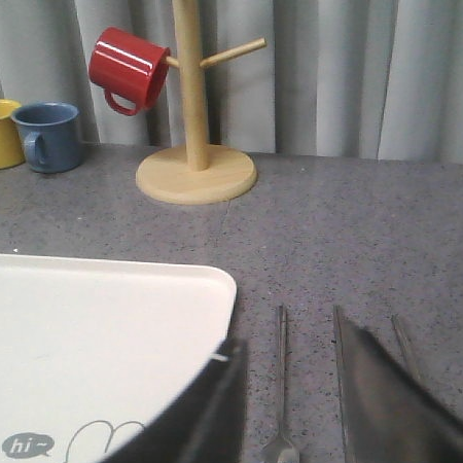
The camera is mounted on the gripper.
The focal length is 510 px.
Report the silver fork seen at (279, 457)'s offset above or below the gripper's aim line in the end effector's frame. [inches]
Down by 7in.
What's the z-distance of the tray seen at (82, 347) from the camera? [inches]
Approx. 15in.
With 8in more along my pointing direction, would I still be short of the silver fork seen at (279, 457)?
No.
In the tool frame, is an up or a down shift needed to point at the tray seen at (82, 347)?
Down.
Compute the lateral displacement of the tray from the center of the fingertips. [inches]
Left by 6in.
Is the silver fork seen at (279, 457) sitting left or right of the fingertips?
Left.
